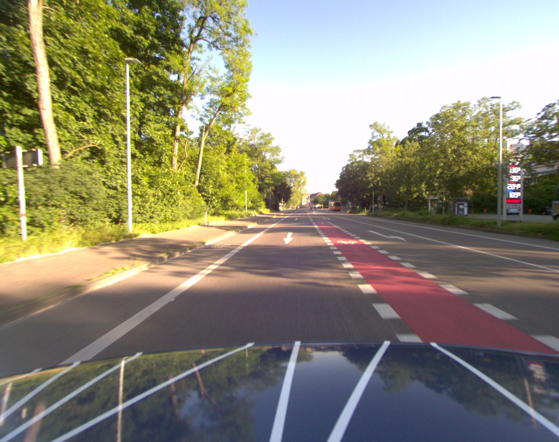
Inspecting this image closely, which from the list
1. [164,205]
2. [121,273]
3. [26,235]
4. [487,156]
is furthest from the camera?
[487,156]

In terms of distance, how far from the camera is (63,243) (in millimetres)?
9006

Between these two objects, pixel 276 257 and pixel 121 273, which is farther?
pixel 276 257

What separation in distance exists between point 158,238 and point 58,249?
493 centimetres

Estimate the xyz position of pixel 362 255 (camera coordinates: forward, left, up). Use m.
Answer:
(8.76, -2.82, -1.15)

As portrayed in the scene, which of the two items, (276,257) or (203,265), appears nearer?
(203,265)

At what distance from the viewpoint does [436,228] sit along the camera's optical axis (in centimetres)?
1898

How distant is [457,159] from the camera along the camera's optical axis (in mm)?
19161

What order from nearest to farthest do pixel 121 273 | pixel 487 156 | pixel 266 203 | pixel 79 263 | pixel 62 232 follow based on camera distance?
pixel 121 273, pixel 79 263, pixel 62 232, pixel 487 156, pixel 266 203

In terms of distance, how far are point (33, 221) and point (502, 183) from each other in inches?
1048

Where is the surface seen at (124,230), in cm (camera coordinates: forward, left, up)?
(1351, 749, -44)

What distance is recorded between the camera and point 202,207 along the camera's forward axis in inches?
940

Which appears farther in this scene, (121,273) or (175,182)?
(175,182)

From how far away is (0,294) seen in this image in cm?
551

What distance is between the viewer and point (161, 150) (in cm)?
1962

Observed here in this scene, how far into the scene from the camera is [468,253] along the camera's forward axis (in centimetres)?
847

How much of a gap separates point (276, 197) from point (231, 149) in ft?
100

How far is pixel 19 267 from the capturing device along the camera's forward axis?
7.55 metres

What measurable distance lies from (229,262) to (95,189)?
7222mm

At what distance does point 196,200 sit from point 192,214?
2.77 metres

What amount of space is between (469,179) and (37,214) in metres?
25.1

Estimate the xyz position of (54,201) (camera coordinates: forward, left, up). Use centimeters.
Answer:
(1034, 819, 75)

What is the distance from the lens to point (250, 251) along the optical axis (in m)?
10.4
